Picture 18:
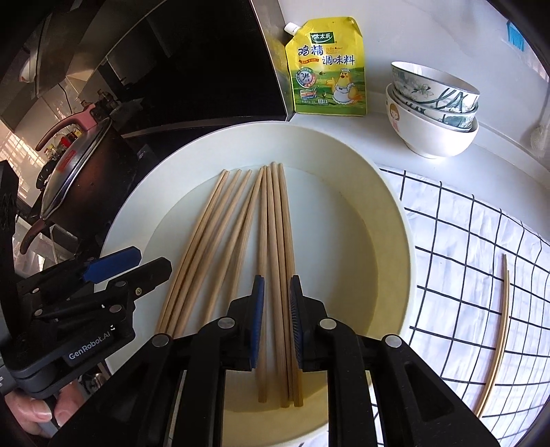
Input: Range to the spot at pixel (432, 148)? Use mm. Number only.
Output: 188
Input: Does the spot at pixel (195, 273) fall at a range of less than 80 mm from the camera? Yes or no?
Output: no
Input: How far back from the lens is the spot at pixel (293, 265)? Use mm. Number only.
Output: 174
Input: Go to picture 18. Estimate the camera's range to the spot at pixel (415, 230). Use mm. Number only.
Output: 183
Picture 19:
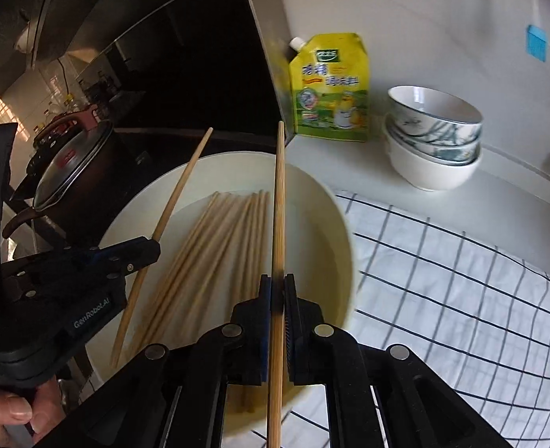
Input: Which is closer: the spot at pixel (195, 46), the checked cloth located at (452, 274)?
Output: checked cloth located at (452, 274)
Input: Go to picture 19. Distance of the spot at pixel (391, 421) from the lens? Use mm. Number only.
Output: 42
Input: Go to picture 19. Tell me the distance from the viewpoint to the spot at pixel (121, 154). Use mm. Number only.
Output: 301
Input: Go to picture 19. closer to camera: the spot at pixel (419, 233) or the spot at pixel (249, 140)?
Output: spot at pixel (419, 233)
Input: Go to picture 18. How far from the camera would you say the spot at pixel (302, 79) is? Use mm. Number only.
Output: 272
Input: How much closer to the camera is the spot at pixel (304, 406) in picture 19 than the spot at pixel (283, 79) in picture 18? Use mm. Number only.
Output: 94
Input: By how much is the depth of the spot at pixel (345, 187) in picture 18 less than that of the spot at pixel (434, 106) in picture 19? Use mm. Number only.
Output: 45
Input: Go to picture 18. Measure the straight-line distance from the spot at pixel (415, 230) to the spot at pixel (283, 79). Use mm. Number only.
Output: 284
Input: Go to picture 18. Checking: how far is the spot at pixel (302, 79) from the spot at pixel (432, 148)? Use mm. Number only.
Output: 223
